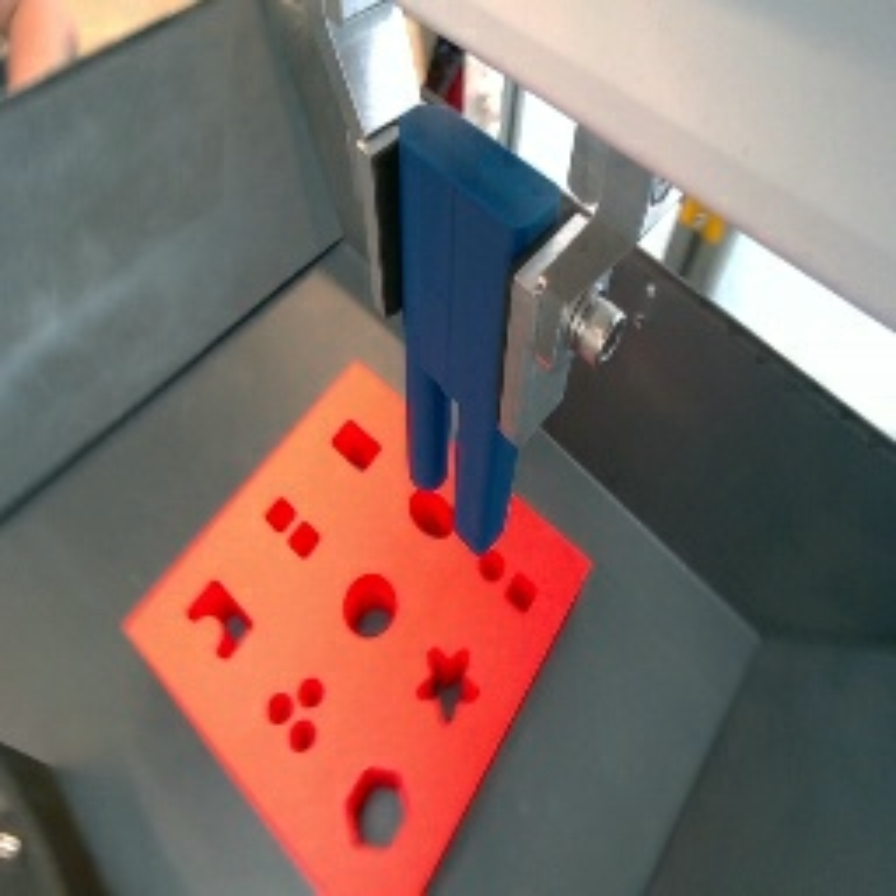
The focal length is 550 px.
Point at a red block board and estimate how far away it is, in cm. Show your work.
Position in the image: (330, 638)
Opposite edges: (213, 518), (492, 757)
Size in pixels = √((492 − 213)² + (757 − 518)²) = 367 px
Real size ≈ 23.2 cm
Distance from the camera = focal length × real size ÷ size in pixels = 550 × 23.2 ÷ 367 = 34.8 cm
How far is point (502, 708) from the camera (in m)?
0.35
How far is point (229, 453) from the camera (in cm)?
48.2
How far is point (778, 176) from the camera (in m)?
0.06
